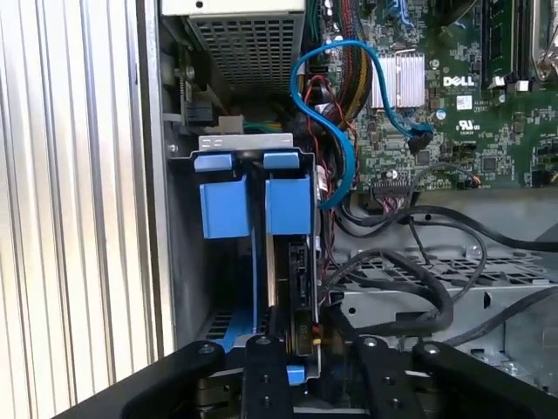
### I'm trying to figure out if the disk at (296, 271) or pixel (46, 263) is closer to the camera. Which?
disk at (296, 271)

### Give me the depth of pixel (284, 264). Use m.
0.171

### Give the depth of pixel (32, 336) relative to the camera. Use m.
0.321

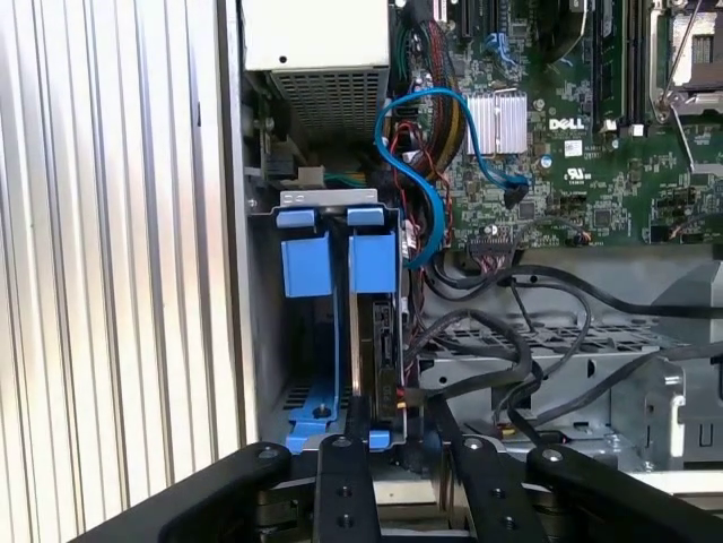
### I'm trying to figure out if pixel (20, 23) or the disk at (379, 339) is closer to the camera. Which?
disk at (379, 339)

### Give me the depth of the black connector at (403, 396). Use m.
0.207

### Give the depth of pixel (586, 259) relative to the camera. Use m.
0.355

